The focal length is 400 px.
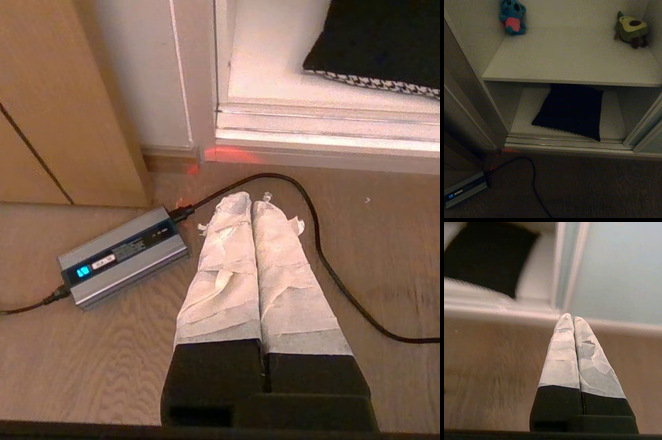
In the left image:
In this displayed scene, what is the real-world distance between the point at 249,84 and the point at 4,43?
0.54 metres

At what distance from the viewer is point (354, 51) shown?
81.7 centimetres

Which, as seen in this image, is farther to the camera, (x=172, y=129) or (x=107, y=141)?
(x=172, y=129)

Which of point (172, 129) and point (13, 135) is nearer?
point (13, 135)

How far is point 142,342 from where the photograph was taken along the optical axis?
724 mm

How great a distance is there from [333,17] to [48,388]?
93.3 cm

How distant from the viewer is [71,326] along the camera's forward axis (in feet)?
2.43

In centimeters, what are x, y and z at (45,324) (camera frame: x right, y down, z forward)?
(-33.4, 20.0, 74.2)

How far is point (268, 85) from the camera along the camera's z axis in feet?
2.87

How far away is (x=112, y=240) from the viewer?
2.476 feet

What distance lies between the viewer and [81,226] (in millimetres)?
828

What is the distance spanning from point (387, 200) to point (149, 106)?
520 millimetres

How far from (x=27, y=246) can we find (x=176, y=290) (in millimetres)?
330

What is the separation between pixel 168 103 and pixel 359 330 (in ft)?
1.76

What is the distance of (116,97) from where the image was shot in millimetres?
561

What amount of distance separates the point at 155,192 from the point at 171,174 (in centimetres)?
5.7

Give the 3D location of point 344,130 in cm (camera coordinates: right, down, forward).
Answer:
(25.6, -18.5, 82.8)

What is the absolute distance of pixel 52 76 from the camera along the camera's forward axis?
499 mm

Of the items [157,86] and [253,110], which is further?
[253,110]

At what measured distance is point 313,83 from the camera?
877mm

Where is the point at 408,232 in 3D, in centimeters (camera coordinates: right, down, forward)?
(37.9, 2.7, 80.8)
